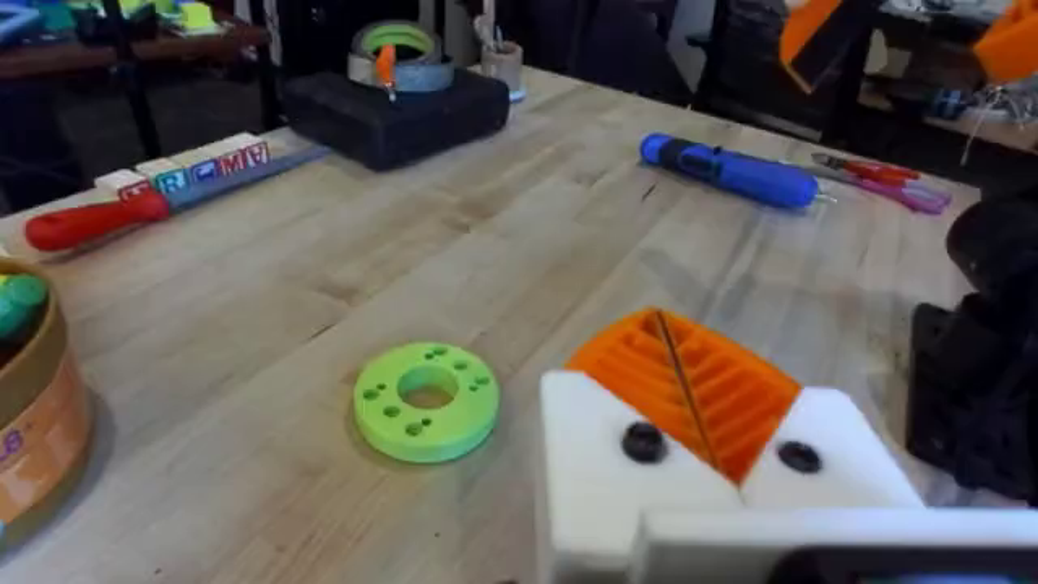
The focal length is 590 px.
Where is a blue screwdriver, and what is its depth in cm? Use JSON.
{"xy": [776, 184], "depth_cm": 65.9}
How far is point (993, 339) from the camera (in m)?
0.383
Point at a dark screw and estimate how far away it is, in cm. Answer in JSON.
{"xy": [643, 443], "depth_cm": 11.0}
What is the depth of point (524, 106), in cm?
87.4
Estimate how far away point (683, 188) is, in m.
0.695
